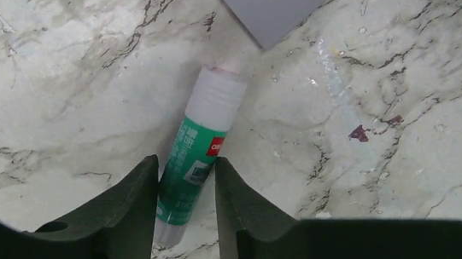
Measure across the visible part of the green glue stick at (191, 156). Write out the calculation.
Actual size ≈ 1.8 cm
Edges: (172, 149), (212, 165)
Apparent size = √((212 − 172)² + (165 − 149)²) = 43 px
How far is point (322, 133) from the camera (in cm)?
15.4
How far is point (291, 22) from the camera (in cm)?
13.5
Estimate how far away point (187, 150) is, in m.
0.135
